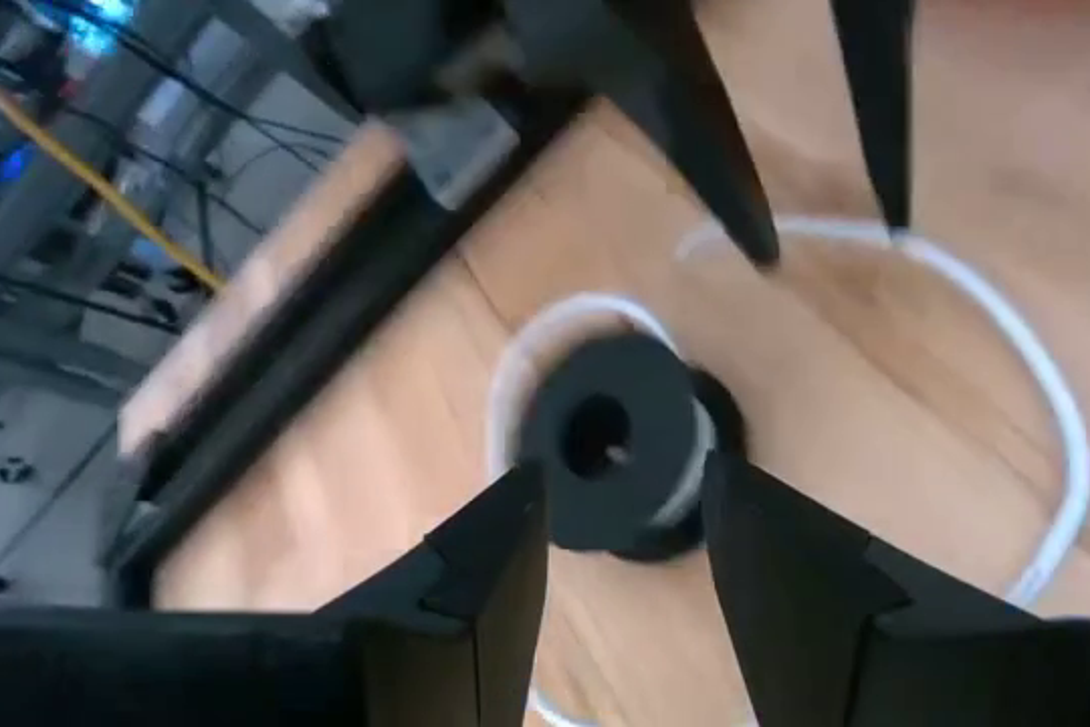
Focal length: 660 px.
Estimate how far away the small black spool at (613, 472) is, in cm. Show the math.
Real size: about 6.1 cm
Edges: (577, 550), (671, 353)
Size in the image = sqrt((671 - 577)^2 + (550 - 353)^2) = 218 px
Depth = focal length * real size / size in the image = 660 * 6.1 / 218 = 18.5 cm
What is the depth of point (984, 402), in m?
0.169
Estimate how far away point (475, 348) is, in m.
0.294
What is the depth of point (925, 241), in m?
0.194
